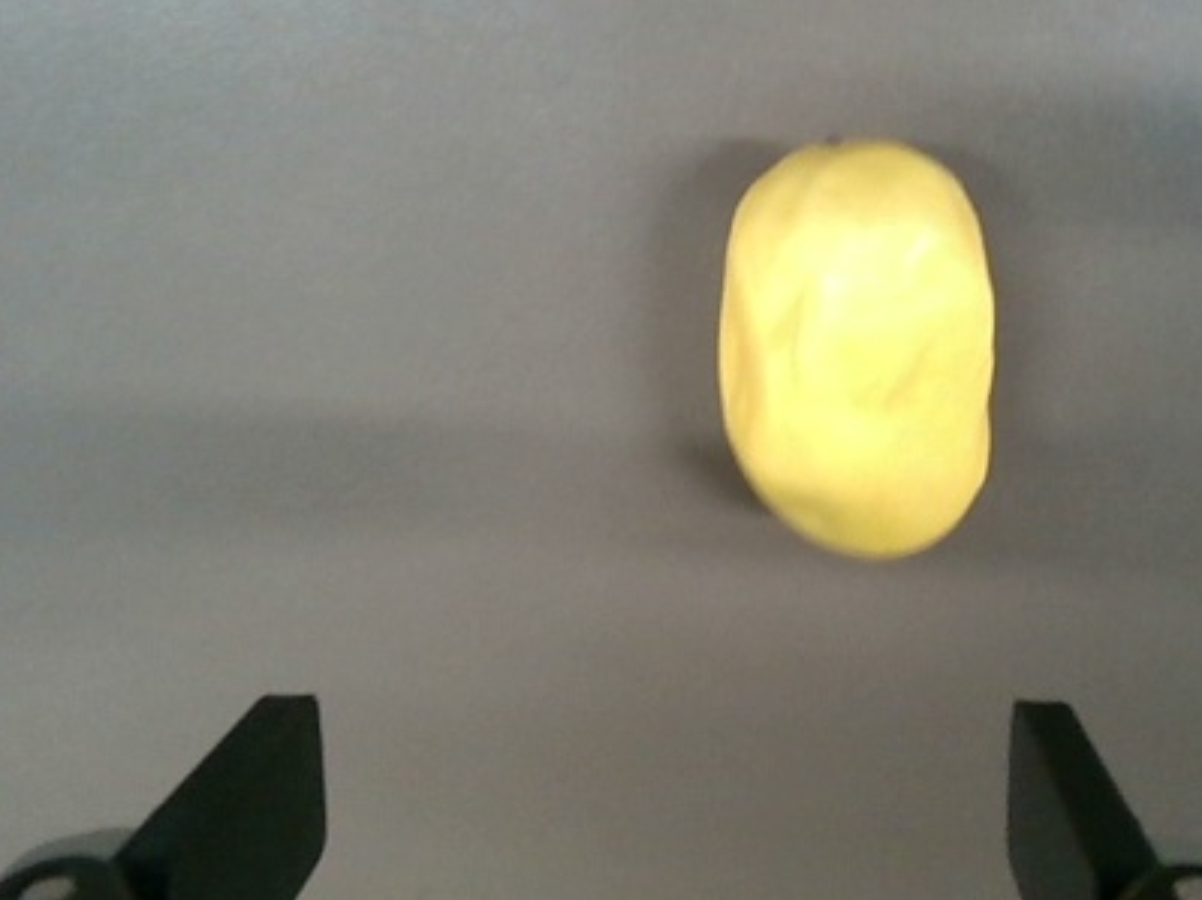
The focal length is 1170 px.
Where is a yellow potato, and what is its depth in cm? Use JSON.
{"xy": [857, 314], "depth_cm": 21.5}
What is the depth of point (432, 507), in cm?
28.2
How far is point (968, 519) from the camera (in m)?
0.281
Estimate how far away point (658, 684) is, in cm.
29.2
